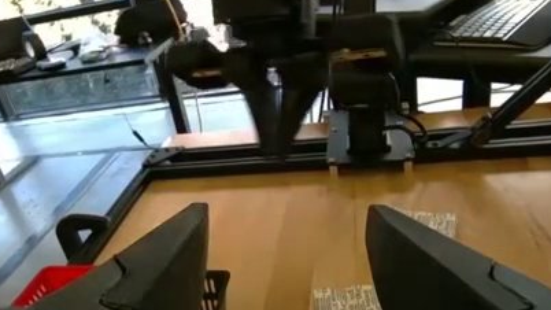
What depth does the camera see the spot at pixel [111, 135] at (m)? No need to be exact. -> 3.1 m
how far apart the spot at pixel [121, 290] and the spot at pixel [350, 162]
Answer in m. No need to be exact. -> 0.6 m
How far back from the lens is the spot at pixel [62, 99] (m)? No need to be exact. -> 3.5 m
